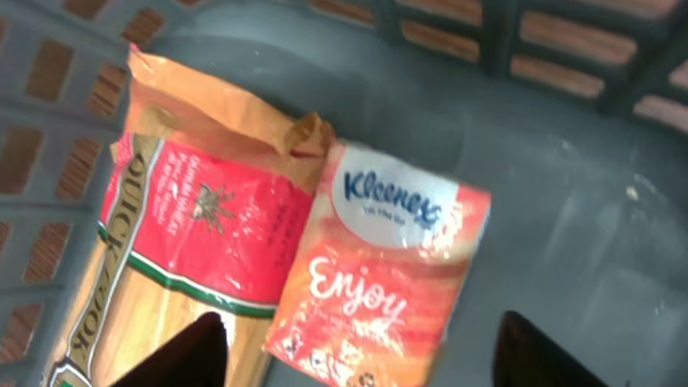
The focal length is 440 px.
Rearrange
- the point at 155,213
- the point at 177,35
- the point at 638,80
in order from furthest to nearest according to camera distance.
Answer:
the point at 177,35, the point at 155,213, the point at 638,80

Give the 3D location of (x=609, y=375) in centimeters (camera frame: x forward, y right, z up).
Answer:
(14.2, 8.7, -6.0)

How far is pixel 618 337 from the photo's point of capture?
141 mm

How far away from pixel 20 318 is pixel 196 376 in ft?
0.542

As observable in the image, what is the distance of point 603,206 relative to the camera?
0.143 meters

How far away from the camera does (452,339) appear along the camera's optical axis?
0.159m

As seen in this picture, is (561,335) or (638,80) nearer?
(638,80)

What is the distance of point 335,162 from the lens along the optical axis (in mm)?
146

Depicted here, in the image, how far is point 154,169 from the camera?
0.162 metres

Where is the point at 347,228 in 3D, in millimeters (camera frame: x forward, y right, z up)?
(143, 1, -11)

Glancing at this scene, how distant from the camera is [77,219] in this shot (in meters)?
0.193

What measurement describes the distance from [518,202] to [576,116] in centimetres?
3.4

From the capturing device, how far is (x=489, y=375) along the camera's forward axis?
0.082 metres

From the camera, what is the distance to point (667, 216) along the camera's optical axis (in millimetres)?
136

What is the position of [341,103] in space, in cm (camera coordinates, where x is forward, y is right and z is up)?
(17.3, -0.1, 3.6)

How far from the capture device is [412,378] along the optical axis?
5.57 inches

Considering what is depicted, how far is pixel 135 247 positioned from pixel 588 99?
0.537 ft

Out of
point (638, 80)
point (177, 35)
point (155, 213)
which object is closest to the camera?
point (638, 80)

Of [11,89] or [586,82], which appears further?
[11,89]

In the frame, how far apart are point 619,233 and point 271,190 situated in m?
0.116

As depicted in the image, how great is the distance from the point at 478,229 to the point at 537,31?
0.061m

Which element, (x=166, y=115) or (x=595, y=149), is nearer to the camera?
(x=595, y=149)

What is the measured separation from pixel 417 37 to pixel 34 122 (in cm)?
14.1
